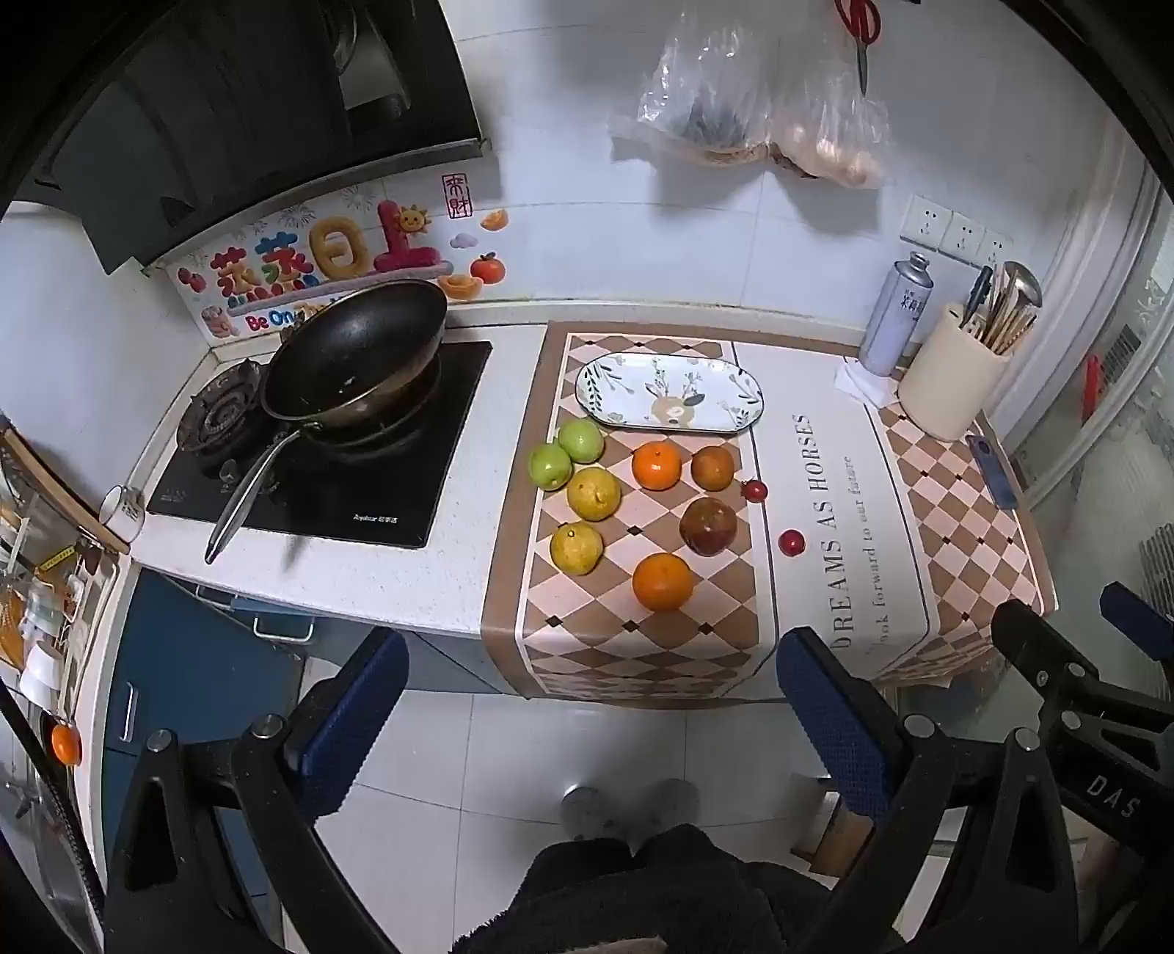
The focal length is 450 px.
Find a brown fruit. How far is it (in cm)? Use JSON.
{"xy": [706, 525], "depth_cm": 48.6}
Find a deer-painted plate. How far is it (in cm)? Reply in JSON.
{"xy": [625, 389], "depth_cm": 66.5}
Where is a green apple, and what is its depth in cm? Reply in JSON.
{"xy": [580, 439], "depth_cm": 56.8}
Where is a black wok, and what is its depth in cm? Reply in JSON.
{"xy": [356, 356], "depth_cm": 65.7}
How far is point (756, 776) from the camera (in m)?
0.983
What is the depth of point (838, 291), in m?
0.658
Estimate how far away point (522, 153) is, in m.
0.516
